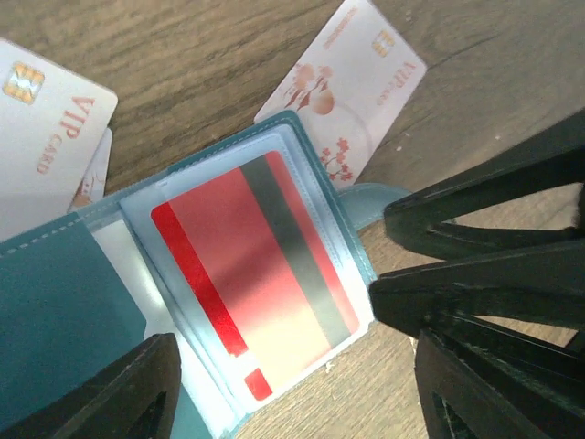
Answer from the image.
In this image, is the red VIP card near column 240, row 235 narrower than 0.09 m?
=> Yes.
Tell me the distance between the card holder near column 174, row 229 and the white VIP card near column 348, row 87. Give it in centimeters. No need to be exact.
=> 10 cm.
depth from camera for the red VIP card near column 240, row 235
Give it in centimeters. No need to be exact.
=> 14 cm.
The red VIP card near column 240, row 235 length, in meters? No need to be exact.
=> 0.08 m.
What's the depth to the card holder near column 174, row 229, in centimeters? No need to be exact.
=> 13 cm.
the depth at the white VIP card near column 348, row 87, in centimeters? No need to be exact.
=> 17 cm.
